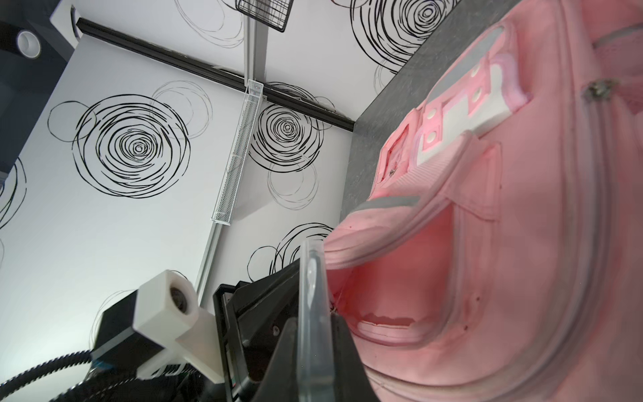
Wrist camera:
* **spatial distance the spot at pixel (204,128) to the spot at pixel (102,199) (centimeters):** 35
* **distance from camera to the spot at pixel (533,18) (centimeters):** 19
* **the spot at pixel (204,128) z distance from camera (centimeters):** 77
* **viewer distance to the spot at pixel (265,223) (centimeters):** 77
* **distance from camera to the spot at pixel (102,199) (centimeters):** 66
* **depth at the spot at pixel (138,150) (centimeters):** 71
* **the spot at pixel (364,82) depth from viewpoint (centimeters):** 74
